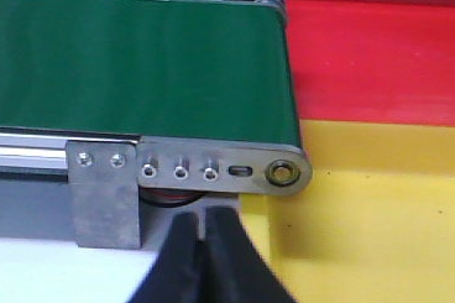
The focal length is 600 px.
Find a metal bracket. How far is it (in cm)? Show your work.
Location: (102, 167)
Endpoints: (71, 196), (137, 192)
Apparent size = √((137 − 71)² + (196 − 192)²) = 66 px
Actual size ≈ 3.4 cm
Distance = focal length × actual size ÷ apparent size = 600 × 3.4 ÷ 66 = 30.9 cm
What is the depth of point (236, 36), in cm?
36.9
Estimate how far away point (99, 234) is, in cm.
31.6
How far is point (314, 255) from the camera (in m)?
0.31
